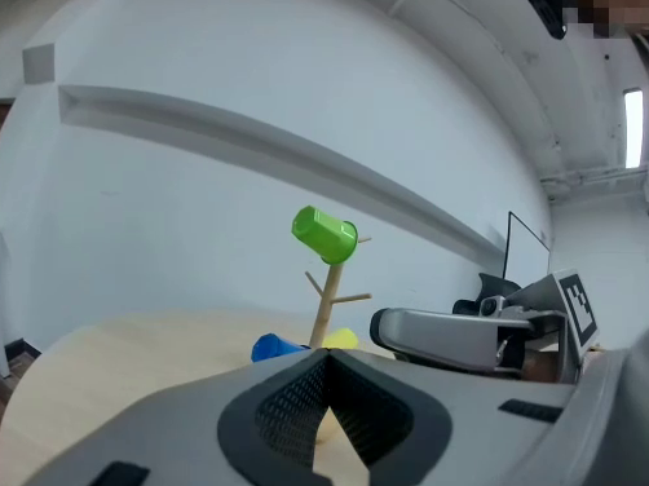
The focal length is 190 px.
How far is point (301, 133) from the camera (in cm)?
72.4
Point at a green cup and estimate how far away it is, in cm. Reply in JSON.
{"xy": [334, 238], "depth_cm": 25.9}
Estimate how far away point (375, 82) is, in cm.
84.8
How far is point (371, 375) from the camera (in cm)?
7.5
